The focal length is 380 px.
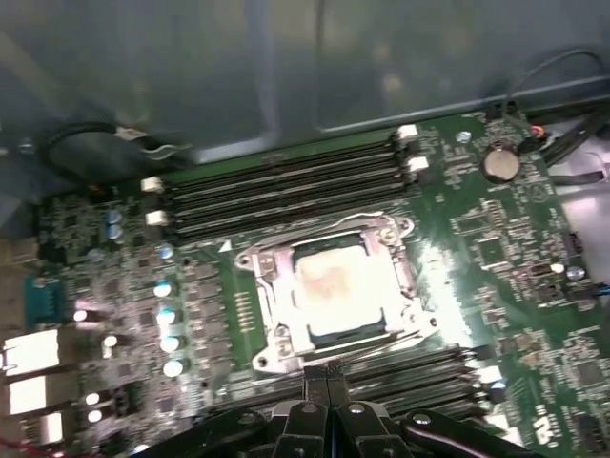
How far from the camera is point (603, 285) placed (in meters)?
0.20

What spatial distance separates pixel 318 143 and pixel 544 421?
0.640 ft

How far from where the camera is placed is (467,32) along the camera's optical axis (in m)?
0.17

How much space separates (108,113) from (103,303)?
0.337 ft

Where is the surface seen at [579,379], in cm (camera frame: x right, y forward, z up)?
(14.7, 20.0, -7.8)

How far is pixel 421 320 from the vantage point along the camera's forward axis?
0.665 feet

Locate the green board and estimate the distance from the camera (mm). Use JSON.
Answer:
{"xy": [497, 248], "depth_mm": 217}

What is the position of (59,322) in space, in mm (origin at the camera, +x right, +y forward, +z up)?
(-132, 204, -48)

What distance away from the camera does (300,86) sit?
0.596 ft

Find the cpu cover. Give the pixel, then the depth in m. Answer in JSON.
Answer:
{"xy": [406, 272], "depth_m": 0.208}

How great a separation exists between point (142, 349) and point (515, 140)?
251 millimetres

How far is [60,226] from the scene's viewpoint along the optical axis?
218 millimetres

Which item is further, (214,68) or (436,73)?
(436,73)

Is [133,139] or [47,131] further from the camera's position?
[133,139]

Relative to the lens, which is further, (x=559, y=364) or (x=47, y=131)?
(x=559, y=364)

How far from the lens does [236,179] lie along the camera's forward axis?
0.22 m

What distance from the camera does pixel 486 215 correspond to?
222 millimetres

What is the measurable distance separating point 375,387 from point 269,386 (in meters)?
0.06

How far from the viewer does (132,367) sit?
0.20 m
